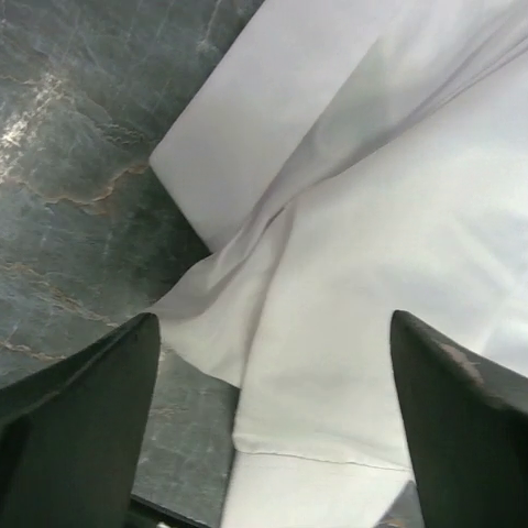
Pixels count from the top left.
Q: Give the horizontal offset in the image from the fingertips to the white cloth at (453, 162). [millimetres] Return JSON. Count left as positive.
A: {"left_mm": -81}
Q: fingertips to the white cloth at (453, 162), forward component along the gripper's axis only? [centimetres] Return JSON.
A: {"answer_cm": 8.9}
